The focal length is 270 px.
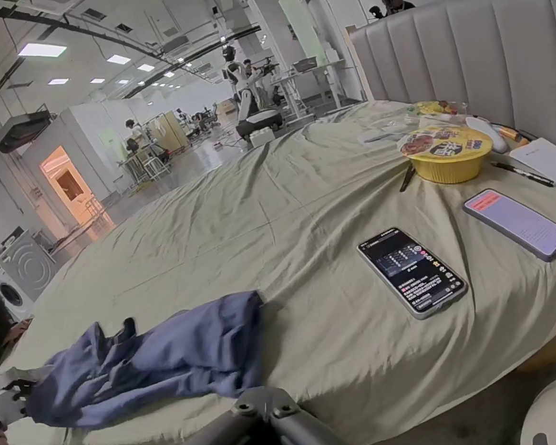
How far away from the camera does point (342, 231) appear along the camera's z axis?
1.366 ft

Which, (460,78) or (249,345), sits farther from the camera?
(460,78)

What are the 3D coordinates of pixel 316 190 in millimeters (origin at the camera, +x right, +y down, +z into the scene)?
(82, -70, 583)

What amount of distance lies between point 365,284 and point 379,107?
931 millimetres

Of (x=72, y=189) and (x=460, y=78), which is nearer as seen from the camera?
(x=460, y=78)

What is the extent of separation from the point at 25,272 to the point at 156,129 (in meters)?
5.409

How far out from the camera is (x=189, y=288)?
0.457 meters

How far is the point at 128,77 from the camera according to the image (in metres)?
6.180

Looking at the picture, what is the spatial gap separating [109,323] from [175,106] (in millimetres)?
7529

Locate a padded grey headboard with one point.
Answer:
(501,47)

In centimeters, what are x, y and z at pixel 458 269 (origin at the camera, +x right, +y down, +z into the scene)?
(21.3, 4.5, 27.2)

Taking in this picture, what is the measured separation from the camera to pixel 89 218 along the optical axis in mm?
6240

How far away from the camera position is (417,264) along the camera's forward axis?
301 mm

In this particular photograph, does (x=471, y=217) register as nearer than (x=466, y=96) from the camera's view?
Yes

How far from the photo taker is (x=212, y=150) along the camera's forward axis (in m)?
5.108

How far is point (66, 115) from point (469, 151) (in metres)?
8.160

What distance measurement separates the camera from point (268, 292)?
0.372 meters

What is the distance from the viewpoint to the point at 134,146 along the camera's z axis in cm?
576.7
